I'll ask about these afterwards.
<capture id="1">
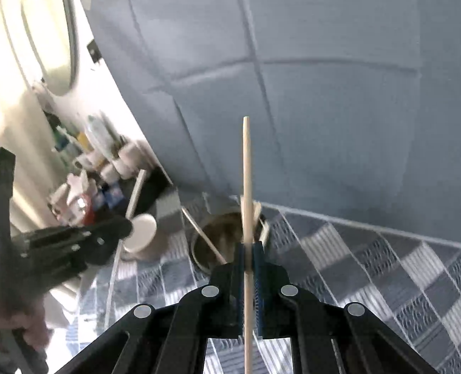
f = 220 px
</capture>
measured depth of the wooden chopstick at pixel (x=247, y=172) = 13.9 cm
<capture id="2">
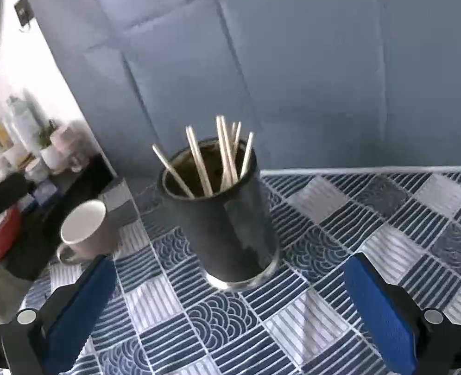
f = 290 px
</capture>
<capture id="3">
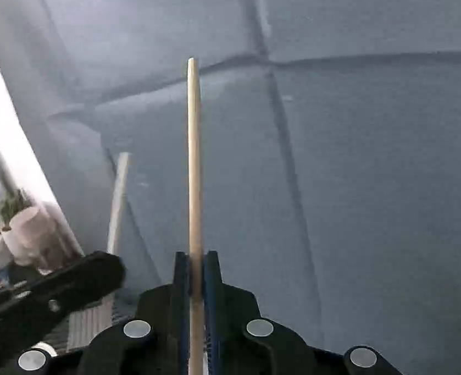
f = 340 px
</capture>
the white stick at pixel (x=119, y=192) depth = 35.5 cm
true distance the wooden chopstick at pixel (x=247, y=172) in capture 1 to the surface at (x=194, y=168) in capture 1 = 41.4 cm
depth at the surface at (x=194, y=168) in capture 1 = 54.0 cm
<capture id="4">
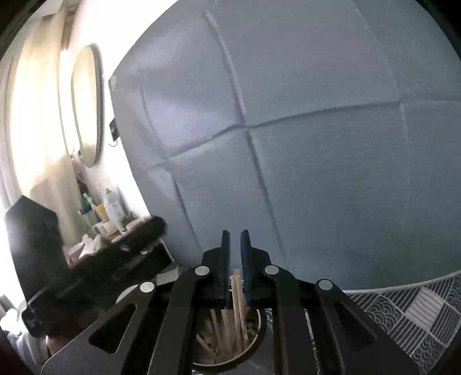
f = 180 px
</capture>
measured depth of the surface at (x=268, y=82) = 18.7 cm
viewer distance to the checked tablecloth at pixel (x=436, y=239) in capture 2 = 32.2 cm
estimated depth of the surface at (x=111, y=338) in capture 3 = 7.4 cm
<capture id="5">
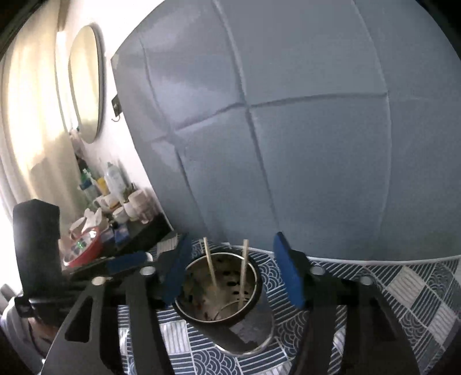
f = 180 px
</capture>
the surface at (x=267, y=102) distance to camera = 22.8 cm
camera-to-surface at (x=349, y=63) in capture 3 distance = 17.2 cm
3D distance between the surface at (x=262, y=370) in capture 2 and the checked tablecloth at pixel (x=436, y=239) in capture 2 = 28.9 cm
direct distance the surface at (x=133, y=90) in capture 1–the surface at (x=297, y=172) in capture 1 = 40.3 cm
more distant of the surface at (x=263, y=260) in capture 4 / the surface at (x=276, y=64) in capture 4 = The surface at (x=276, y=64) in capture 4
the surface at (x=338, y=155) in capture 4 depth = 17.9 cm
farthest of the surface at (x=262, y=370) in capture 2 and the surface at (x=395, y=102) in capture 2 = The surface at (x=395, y=102) in capture 2
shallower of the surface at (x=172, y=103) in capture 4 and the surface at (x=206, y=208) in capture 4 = The surface at (x=172, y=103) in capture 4
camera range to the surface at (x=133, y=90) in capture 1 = 43.7 cm
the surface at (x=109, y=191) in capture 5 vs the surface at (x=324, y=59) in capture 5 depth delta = 50.6 cm
